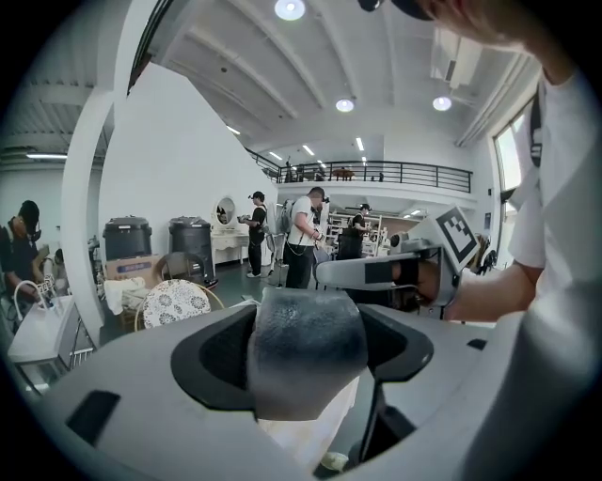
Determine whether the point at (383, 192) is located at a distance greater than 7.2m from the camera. no
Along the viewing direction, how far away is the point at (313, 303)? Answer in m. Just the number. 0.1
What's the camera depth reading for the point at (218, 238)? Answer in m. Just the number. 2.4
